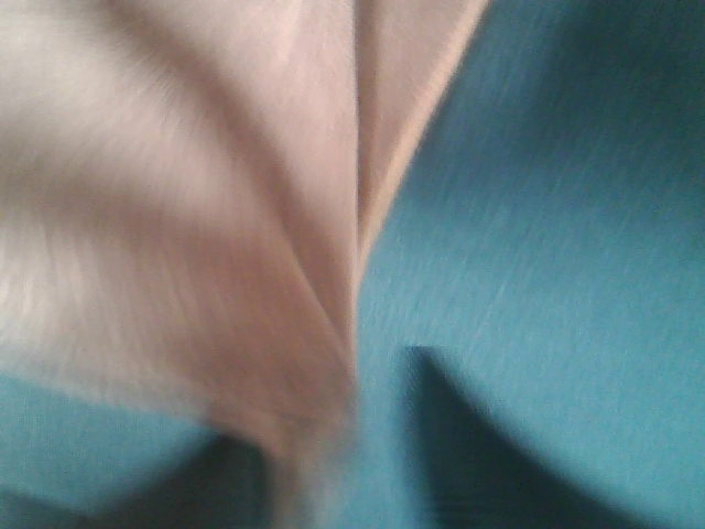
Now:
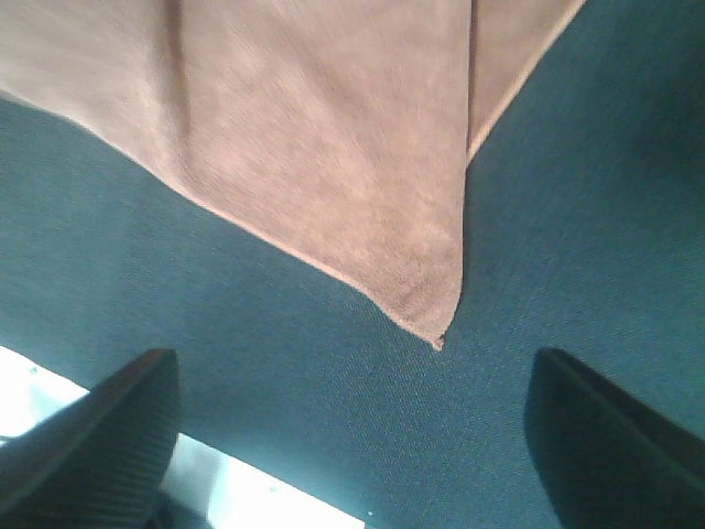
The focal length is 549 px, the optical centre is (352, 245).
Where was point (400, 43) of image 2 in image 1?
out of view
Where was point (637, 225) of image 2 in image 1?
[617, 226]
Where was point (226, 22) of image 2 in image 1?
out of view
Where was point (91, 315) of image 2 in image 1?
out of view
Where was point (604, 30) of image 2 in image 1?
out of view
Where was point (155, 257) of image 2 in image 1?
out of view
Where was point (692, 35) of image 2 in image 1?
out of view
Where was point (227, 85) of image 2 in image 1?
out of view
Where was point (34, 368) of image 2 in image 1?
out of view
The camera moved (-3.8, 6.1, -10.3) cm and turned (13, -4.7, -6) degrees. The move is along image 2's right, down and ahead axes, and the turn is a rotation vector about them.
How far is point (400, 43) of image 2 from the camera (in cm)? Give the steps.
Match in image 1: out of view, so can't triangulate
Estimated depth ≈ 29.6 cm
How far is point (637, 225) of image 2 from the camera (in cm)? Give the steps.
Match in image 1: (617, 226)
Lens distortion: small
With the camera's turn undone = (617, 226) rotated by (-13, 4.7, 6) degrees = (676, 386)
Shift in y = 386 − 225 = 161 px
Pixels from centre = 386 − 245 = 141 px
Depth = (focal length × move down − pixels from centre × move ahead) ÷ shift = (549 × 6.1 − 141 × (-10.3)) ÷ 161 = (3348.9 − (-1452.3)) ÷ 161 = 4801.2 ÷ 161 = 29.8 cm
